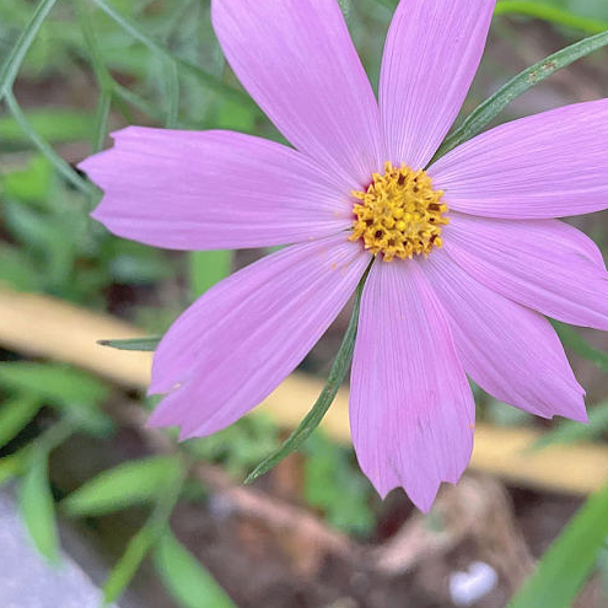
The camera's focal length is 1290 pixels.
Operator: I'm checking: the point at (x=466, y=5) further than 40 centimeters from the camera?
1: No
2: Yes
Robot: 1
Operator: What distance separates the point at (x=466, y=5) from the pink petal at (x=211, y=190)?
1: 2.0 centimeters
2: 7.9 centimeters
3: 4.0 centimeters
Robot: 3
Operator: depth of the flower disc florets
1: 17.5 centimeters
2: 9.3 centimeters
Robot: 1
